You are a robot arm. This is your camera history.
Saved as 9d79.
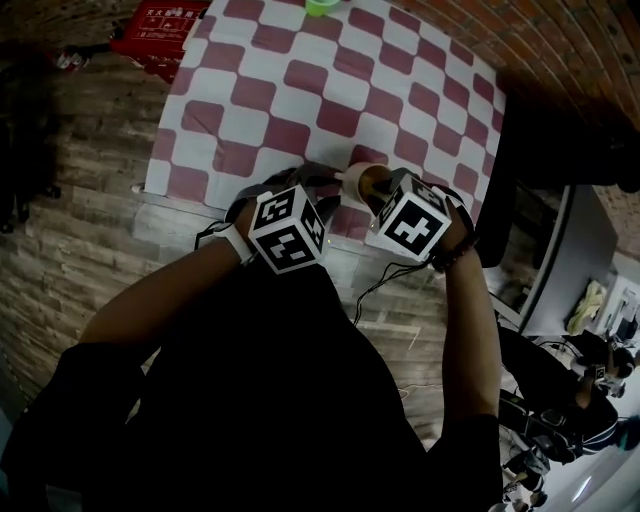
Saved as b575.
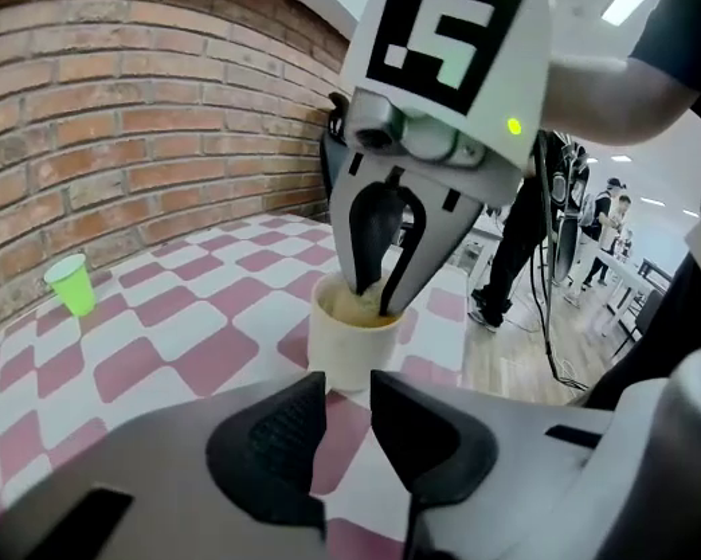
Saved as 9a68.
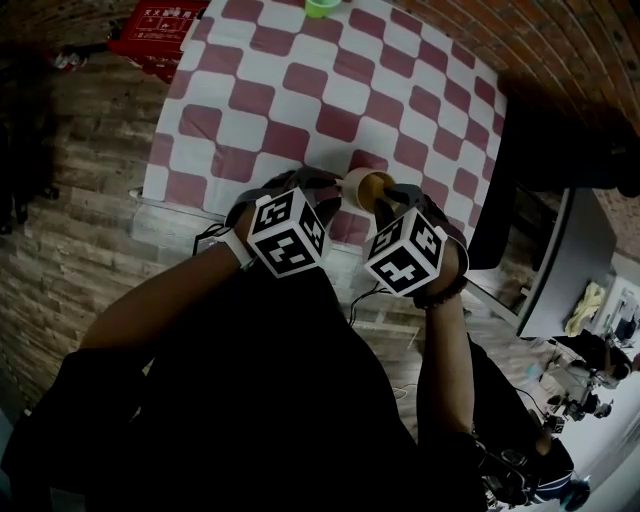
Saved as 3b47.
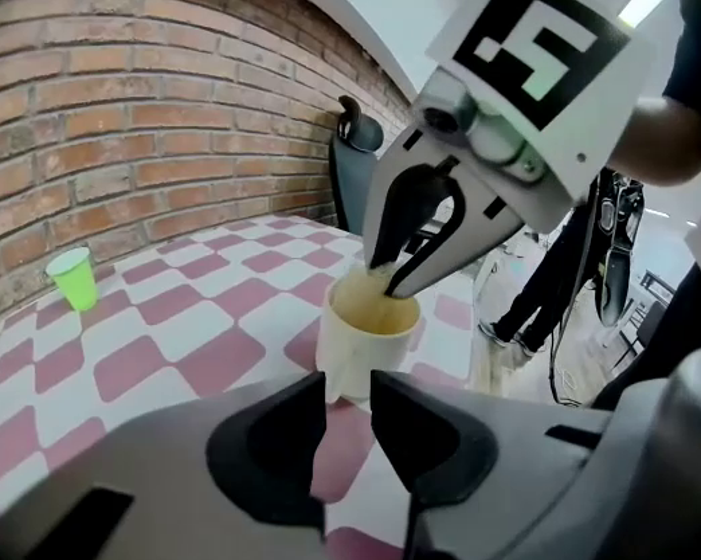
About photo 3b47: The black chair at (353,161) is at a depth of 67cm.
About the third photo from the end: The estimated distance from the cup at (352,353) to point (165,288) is 33cm.
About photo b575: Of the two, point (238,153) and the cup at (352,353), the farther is point (238,153).
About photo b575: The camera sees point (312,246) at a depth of 46cm.
